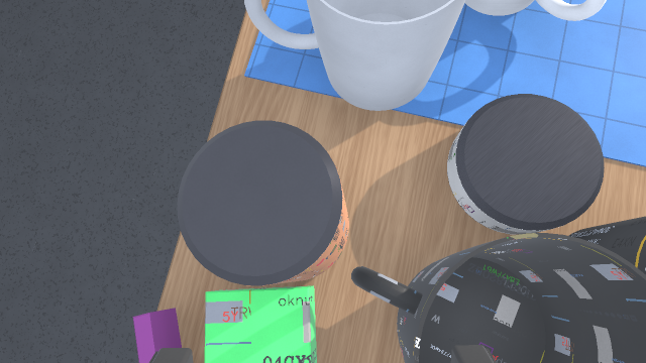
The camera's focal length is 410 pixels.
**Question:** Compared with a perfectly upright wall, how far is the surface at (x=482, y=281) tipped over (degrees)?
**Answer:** About 90 degrees.

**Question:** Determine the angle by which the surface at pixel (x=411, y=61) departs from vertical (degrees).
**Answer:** About 2 degrees.

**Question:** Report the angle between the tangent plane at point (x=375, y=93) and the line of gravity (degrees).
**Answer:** About 3 degrees.

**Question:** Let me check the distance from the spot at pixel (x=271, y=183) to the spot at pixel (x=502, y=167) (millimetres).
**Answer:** About 144 mm.

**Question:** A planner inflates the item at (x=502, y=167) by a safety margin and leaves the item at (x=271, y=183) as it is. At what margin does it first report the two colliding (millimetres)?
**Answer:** About 70 mm.

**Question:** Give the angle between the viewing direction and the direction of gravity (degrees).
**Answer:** About 13 degrees.

